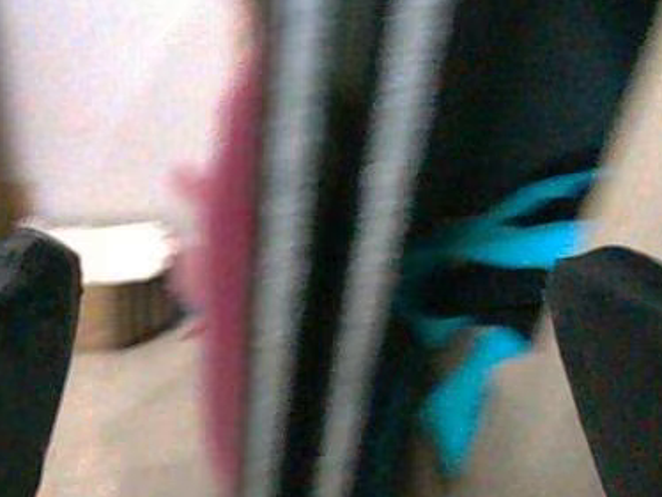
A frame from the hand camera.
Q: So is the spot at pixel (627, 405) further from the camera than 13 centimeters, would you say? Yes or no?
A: no
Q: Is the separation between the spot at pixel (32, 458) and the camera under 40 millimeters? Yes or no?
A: no
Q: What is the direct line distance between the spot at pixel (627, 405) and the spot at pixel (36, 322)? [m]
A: 0.07 meters
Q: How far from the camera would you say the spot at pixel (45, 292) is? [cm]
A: 8 centimeters
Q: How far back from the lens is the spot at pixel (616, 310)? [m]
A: 0.09 meters
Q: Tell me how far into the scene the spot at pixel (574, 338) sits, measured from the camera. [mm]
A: 100 millimeters
